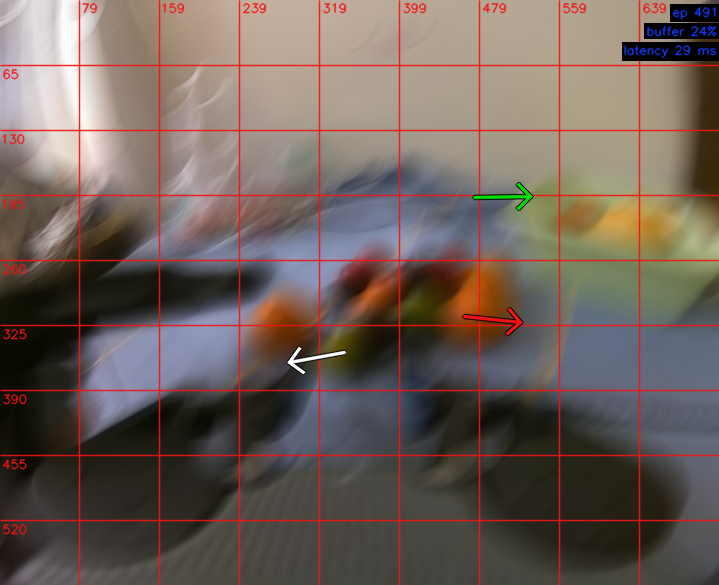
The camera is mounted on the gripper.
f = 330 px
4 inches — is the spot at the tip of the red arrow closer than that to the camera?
Nope.
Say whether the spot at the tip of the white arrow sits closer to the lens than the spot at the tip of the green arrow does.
Yep.
